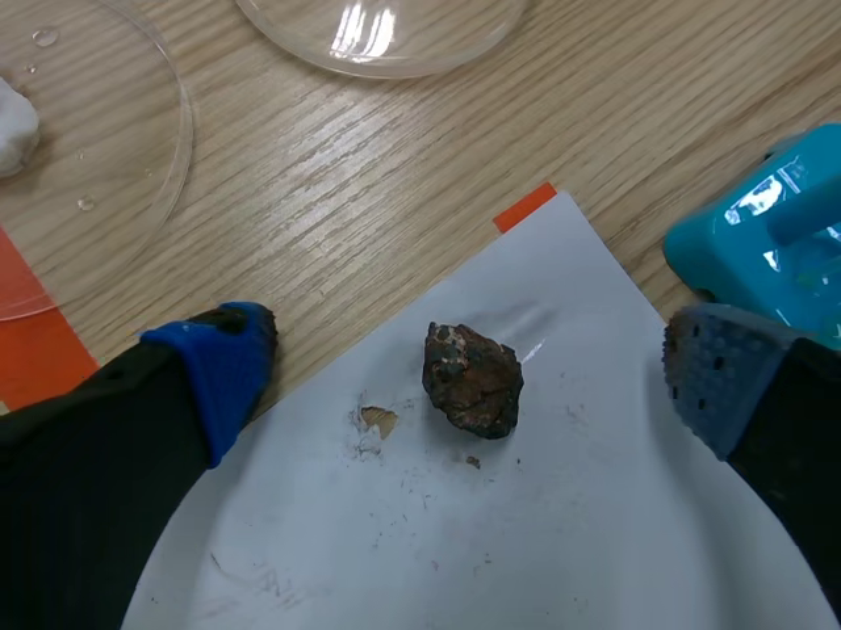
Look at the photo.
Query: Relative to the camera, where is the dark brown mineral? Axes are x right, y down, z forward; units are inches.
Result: (0.4, 0.4, 4.1)
